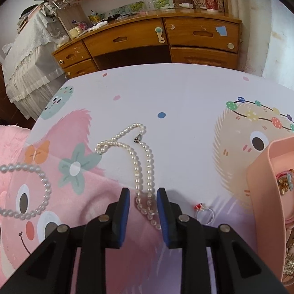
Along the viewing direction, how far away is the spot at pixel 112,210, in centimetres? 8.4 centimetres
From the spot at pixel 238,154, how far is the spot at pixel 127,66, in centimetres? 27.7 centimetres
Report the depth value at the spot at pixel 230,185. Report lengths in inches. 4.5 inches
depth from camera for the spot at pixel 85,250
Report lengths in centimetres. 4.6 centimetres
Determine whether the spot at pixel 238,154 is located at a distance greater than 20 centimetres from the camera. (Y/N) N
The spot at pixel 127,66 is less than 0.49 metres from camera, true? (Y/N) Y
